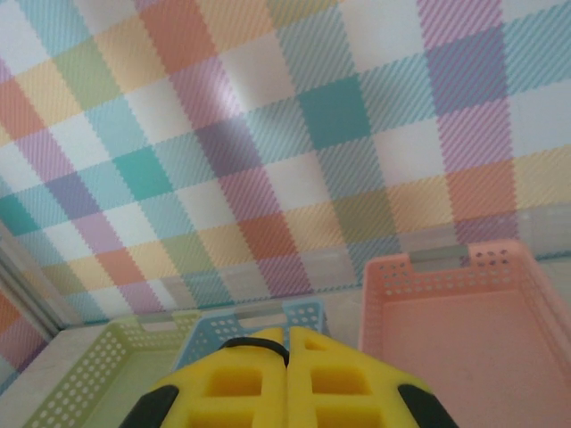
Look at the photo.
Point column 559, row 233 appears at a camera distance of 53 cm.
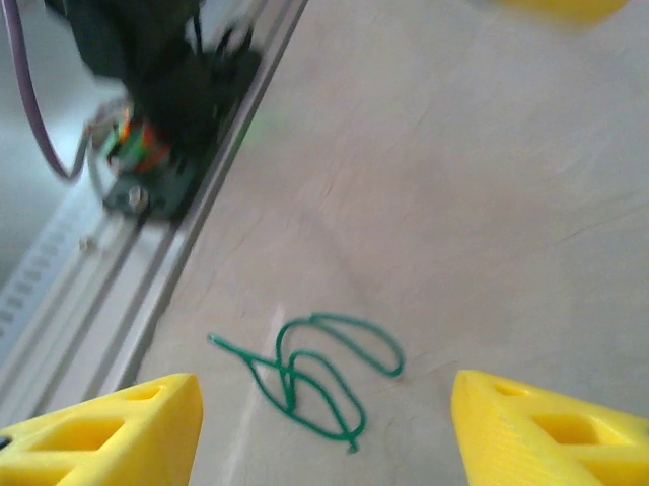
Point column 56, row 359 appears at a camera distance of 25 cm.
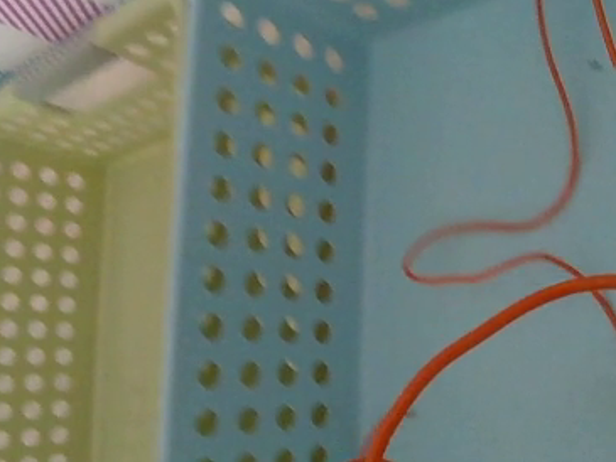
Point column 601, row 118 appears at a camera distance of 20 cm.
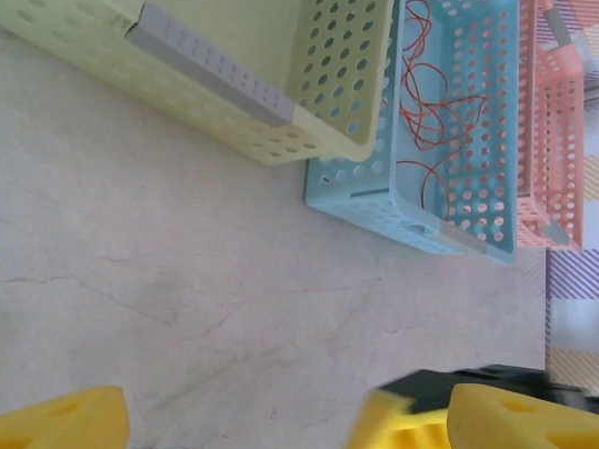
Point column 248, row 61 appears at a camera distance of 30 cm.
